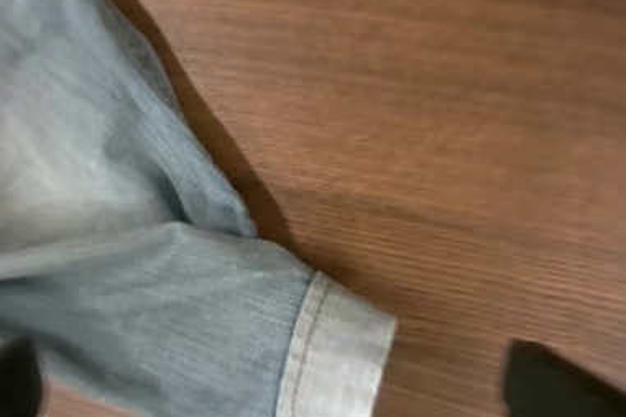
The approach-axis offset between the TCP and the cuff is 9.2 centimeters.
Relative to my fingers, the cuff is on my right.
